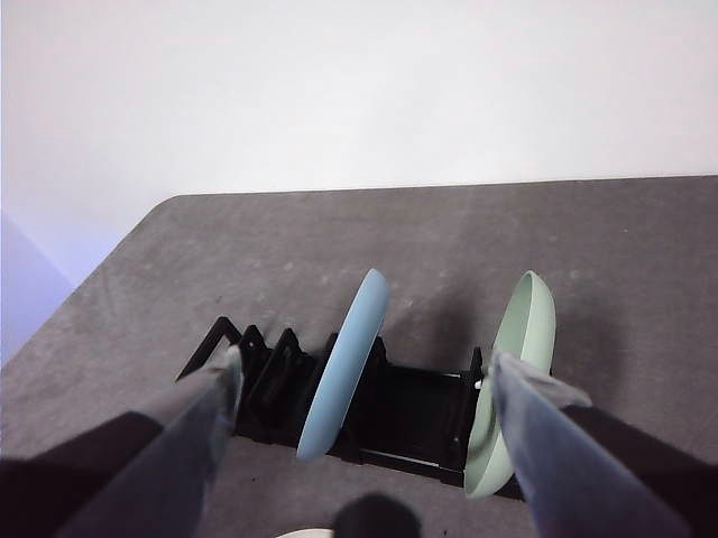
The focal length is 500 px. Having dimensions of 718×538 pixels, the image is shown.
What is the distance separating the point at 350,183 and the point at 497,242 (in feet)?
1.060

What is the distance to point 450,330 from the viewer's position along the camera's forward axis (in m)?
0.625

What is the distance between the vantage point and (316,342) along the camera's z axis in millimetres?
674

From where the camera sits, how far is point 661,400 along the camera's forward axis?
487mm

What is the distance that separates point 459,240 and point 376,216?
0.163 m

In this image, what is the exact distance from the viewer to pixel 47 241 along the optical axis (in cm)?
143.0

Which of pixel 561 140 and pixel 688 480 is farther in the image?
pixel 561 140

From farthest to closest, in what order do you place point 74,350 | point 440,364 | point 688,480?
point 74,350 > point 440,364 > point 688,480

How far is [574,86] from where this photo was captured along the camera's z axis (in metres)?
0.668

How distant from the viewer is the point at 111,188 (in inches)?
45.78

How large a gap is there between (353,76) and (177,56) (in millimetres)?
313

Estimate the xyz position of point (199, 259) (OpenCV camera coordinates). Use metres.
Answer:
(-0.299, -0.014, 0.897)

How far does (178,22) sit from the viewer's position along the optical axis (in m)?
0.799

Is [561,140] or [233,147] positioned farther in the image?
[233,147]

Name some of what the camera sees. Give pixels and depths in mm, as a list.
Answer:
- blue plate (342,363): 412 mm
- pale green plate (540,327): 369 mm

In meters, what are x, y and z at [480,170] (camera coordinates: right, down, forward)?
(0.180, -0.155, 0.810)

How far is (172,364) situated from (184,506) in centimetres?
67.7

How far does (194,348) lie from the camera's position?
0.735m
